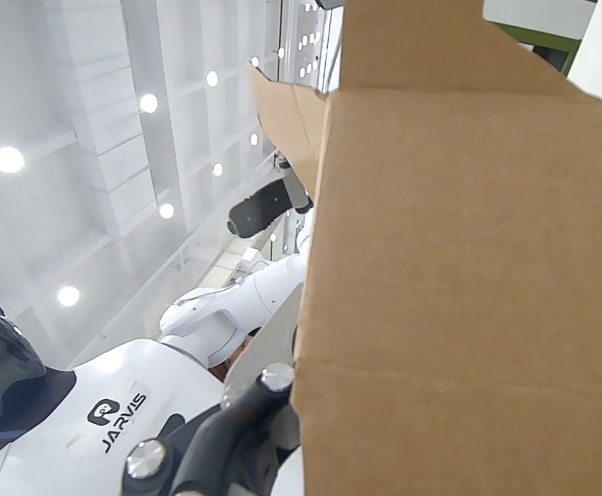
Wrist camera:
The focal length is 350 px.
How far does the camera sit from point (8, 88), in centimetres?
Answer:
368.2 cm.
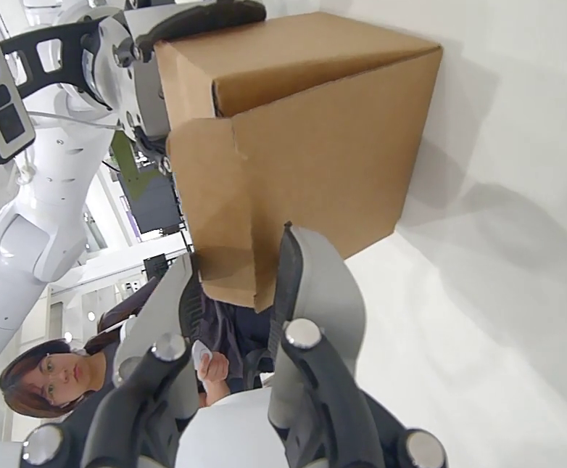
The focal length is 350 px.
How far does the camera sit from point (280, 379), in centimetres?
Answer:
8.2 cm.
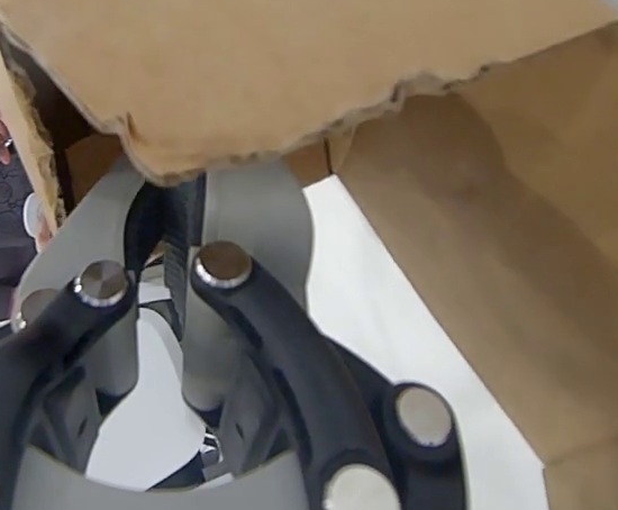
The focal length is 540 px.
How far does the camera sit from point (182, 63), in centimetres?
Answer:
6.3 cm.
